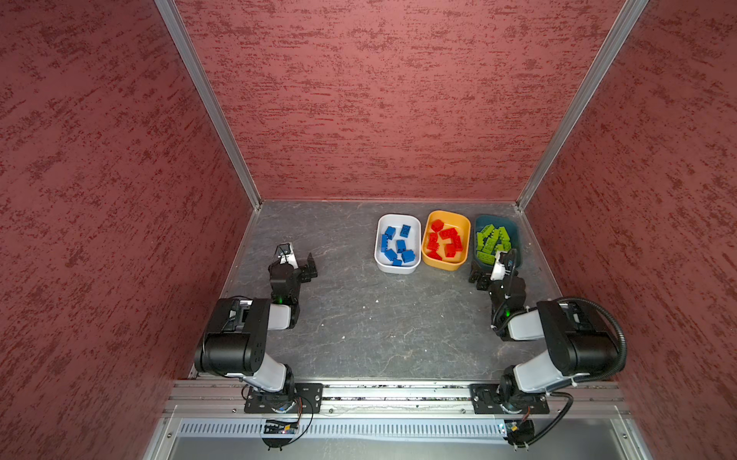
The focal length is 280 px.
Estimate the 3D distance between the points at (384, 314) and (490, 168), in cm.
72.2
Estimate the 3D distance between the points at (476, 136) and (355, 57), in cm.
50.0
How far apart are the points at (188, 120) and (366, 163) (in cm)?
59.4
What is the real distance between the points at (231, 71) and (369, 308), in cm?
86.0
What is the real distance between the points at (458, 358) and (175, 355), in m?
0.808
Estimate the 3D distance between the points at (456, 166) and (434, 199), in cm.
19.9
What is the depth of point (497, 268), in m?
0.823
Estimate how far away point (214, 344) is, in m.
0.456
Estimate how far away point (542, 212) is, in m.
1.135
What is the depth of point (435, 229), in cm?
111.4
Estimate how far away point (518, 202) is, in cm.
126.5
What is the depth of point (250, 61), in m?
0.827
